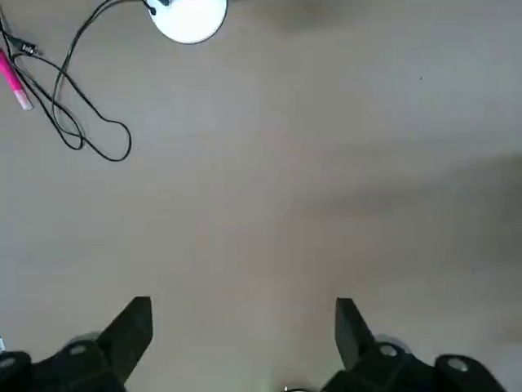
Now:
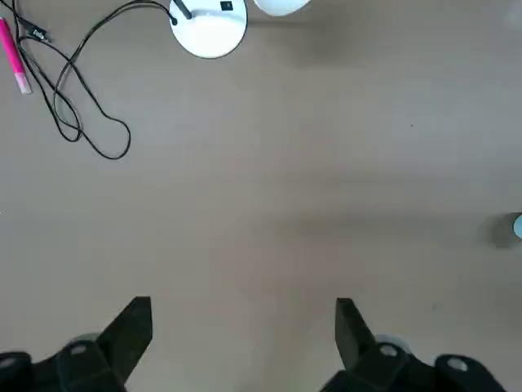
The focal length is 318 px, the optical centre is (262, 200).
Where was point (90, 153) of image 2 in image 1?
[95, 158]
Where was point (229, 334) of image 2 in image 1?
[256, 321]
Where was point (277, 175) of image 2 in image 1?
[282, 154]
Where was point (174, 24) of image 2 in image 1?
[153, 13]
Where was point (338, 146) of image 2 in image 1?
[342, 114]
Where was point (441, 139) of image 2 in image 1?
[458, 88]
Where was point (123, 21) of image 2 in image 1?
[105, 21]
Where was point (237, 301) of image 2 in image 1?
[260, 288]
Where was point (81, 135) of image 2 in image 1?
[85, 142]
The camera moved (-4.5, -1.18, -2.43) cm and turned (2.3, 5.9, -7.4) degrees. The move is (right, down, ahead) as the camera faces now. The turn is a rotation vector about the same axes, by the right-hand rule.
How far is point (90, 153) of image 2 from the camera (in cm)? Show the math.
In image 1: (95, 158)
Lens distortion: small
With the camera's turn undone = (95, 158) rotated by (-2.3, -5.9, 7.4) degrees = (59, 144)
Disparity in x = 59 - 90 = -31 px
Pixels from centre = 59 - 262 = -203 px
Depth = (focal length * move right - pixels from centre * move ahead) / disparity = (318 * (-4.5) - (-203) * (-2.43)) / (-31) = (-1431 - 493.29) / (-31) = -1924.29 / (-31) = 62.1 cm
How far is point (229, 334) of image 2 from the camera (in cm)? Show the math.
In image 1: (256, 321)
Lens distortion: small
With the camera's turn undone = (256, 321) rotated by (-2.3, -5.9, 7.4) degrees = (206, 333)
Disparity in x = 206 - 229 = -23 px
Pixels from centre = 206 - 262 = -56 px
Depth = (focal length * move right - pixels from centre * move ahead) / disparity = (318 * (-4.5) - (-56) * (-2.43)) / (-23) = (-1431 - 136.08) / (-23) = -1567.08 / (-23) = 68.1 cm
